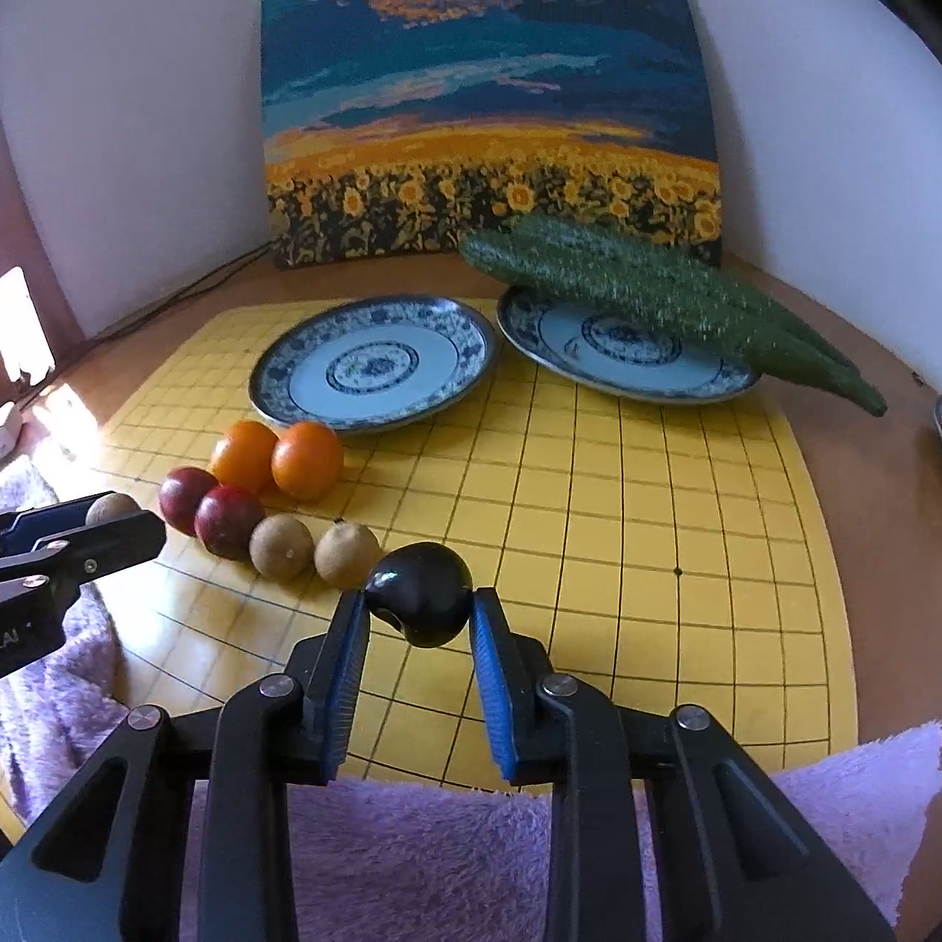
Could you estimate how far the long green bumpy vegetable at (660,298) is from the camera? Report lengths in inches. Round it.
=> Somewhere near 8 in.
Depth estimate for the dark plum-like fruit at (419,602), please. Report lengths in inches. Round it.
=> 4 in.
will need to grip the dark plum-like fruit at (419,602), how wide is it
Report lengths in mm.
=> Probably around 28 mm.
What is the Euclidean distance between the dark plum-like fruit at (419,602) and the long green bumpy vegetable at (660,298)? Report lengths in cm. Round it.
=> Best guess: 21 cm.
